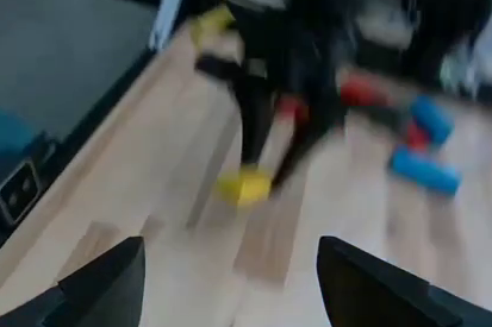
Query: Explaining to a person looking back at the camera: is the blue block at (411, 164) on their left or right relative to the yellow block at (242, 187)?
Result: left
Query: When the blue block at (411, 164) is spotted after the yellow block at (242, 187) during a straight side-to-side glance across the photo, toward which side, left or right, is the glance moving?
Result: right
